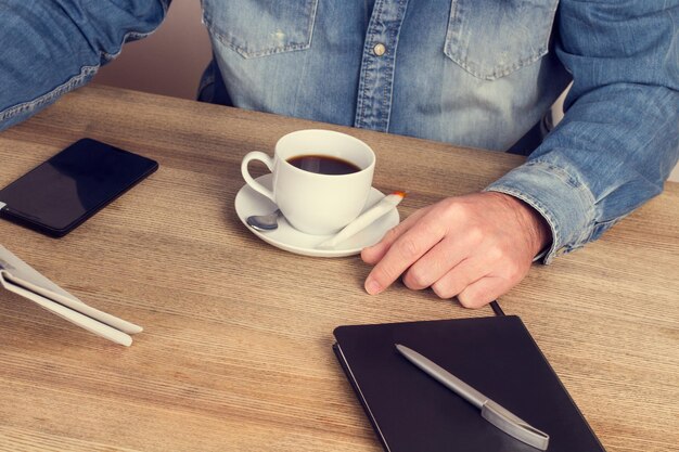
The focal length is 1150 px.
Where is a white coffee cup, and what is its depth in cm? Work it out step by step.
Position in the image: (316, 188)
Edges: (241, 170), (370, 186)
Size in pixels = sqrt((370 - 241)^2 + (186 - 170)^2) = 130 px
Real size ≈ 11.1 cm
Distance from the camera = focal length * real size / size in pixels = 1150 * 11.1 / 130 = 98.2 cm
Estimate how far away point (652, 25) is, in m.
1.187
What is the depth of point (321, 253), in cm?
96.7
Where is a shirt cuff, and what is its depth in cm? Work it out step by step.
Position in the image: (552, 203)
Edges: (519, 167), (587, 241)
Size in pixels = sqrt((587 - 519)^2 + (241 - 167)^2) = 100 px
Real size ≈ 9.2 cm
Distance from the camera = focal length * real size / size in pixels = 1150 * 9.2 / 100 = 105.8 cm
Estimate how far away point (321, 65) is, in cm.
133.7
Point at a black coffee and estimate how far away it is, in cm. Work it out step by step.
Position in the image: (323, 165)
Edges: (287, 159), (360, 169)
Size in pixels = sqrt((360 - 287)^2 + (169 - 159)^2) = 74 px
Real size ≈ 6.5 cm
Distance from the camera = focal length * real size / size in pixels = 1150 * 6.5 / 74 = 101.0 cm
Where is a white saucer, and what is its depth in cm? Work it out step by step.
Position in the image: (307, 240)
Edges: (235, 211), (383, 235)
Size in pixels = sqrt((383 - 235)^2 + (235 - 211)^2) = 150 px
Real size ≈ 13.0 cm
Distance from the camera = focal length * real size / size in pixels = 1150 * 13.0 / 150 = 99.7 cm
